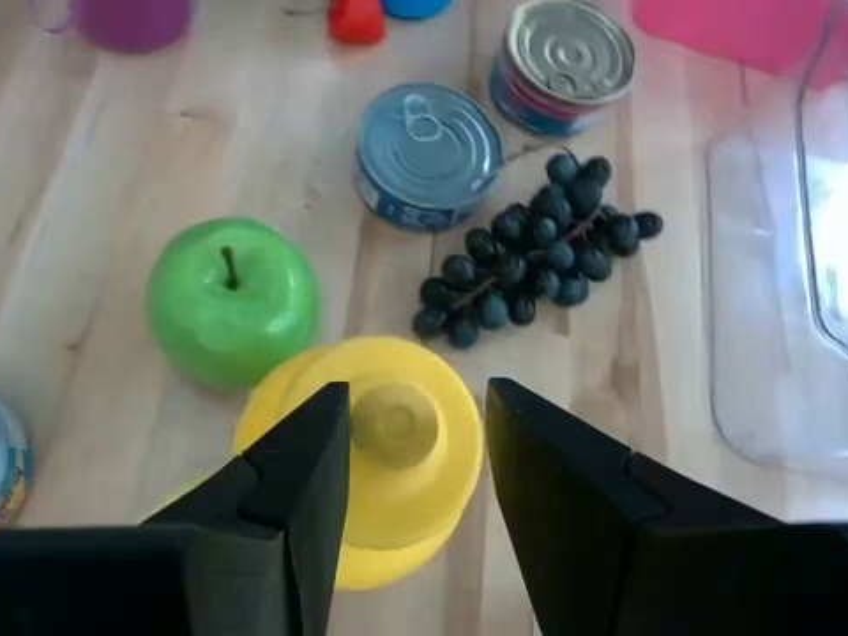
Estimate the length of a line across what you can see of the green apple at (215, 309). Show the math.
Real span ≈ 7.4 cm
Endpoints: (161, 347), (299, 252)
Apparent span = √((299 − 161)² + (347 − 252)²) = 168 px
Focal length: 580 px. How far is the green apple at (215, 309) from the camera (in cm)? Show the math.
Distance from the camera = focal length × real span / apparent span = 580 × 7.4 / 168 = 25.5 cm
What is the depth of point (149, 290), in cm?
25.1
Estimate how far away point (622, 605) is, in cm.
6.0
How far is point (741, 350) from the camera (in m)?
0.352
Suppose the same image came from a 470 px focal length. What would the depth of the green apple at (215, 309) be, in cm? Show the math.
Distance from the camera = focal length × real span / apparent span = 470 × 7.4 / 168 = 20.7 cm
